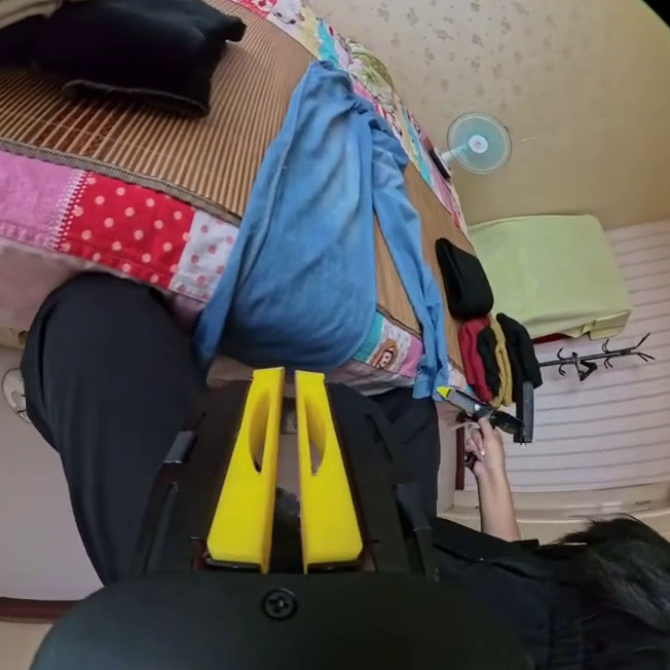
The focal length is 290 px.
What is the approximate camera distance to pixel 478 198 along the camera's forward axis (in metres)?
2.109

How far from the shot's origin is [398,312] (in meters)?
0.633

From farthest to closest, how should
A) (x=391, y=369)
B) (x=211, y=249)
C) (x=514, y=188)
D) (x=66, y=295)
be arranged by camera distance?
(x=514, y=188) > (x=391, y=369) > (x=211, y=249) > (x=66, y=295)

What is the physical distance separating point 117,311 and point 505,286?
8.402 ft

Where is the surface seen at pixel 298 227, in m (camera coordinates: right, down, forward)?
(-0.050, -0.160, 0.417)

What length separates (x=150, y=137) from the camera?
26.6cm

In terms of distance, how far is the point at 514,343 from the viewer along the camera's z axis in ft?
3.171

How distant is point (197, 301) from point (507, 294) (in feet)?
8.016

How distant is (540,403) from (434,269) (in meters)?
2.147

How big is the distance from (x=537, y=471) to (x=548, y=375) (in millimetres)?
871

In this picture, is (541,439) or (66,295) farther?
(541,439)

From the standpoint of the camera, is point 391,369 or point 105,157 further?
point 391,369

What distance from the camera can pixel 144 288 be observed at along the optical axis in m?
0.262

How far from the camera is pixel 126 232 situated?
0.241m

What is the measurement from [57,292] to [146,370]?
14.9cm

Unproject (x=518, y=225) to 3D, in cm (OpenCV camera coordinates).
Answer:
(158.4, -97.4, 218.3)

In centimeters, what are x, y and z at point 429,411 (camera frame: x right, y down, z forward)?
(25.2, 19.5, 73.1)

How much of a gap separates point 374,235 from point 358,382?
336mm

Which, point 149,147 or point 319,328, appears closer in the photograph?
point 149,147

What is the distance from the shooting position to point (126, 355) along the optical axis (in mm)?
212

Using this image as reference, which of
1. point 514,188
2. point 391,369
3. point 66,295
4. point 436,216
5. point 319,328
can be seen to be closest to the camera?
point 66,295

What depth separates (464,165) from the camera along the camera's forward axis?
5.081 ft

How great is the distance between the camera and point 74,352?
187 millimetres
